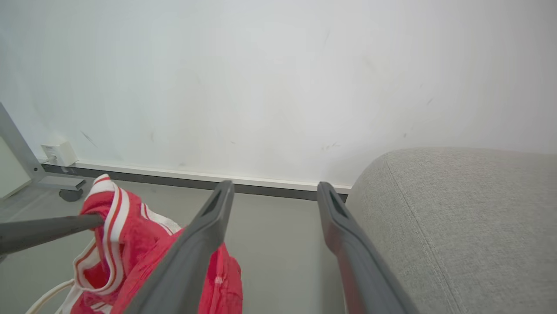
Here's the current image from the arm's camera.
Which one is less deep in the scene, point (56, 301) or point (113, 247)?
point (113, 247)
Which one is less deep in the scene, point (145, 112) or point (203, 12)?
point (203, 12)
Which one is less deep in the scene, point (332, 122) or point (415, 267)?
point (415, 267)
What is the direct line distance between point (113, 247) and point (400, 191)?
338 mm
How much distance separates the camera from point (400, 191)?
276 mm
